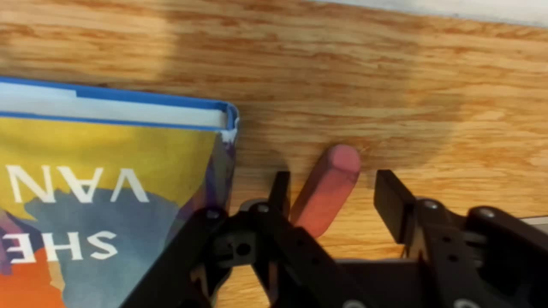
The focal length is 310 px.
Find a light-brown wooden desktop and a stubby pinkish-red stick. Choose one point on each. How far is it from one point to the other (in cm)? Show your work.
Light-brown wooden desktop: at (299, 64), depth: about 13.6 cm
Stubby pinkish-red stick: at (326, 194), depth: about 15.7 cm
Offset in the image plane: about 6.1 cm
Depth offset = 15.7 - 13.6 = 2.1 cm
Straight-line distance = sqrt(offset in the image plane^2 + depth offset^2) = sqrt(6.1^2 + 2.1^2) = 6.5 cm
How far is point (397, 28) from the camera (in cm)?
13.5
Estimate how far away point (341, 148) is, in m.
0.156
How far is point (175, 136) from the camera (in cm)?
10.9
